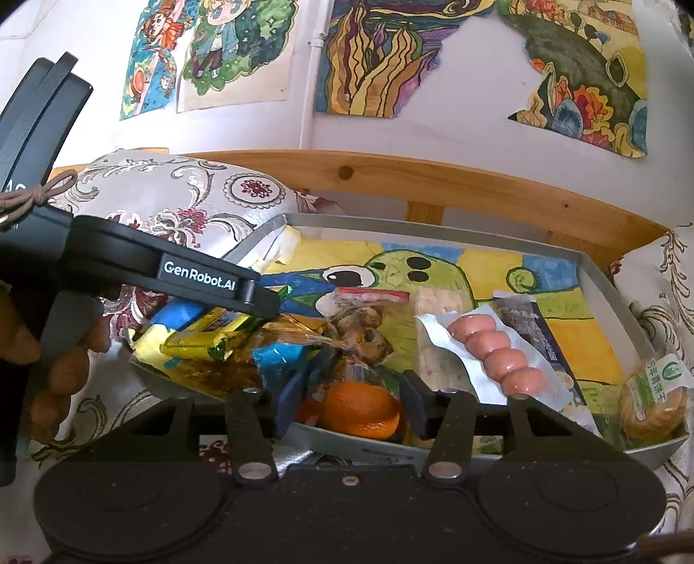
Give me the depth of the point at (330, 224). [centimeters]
35.4 cm

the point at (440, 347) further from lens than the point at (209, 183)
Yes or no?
no

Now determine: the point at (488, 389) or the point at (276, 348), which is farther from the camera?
the point at (276, 348)

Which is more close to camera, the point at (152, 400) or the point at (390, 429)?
the point at (390, 429)

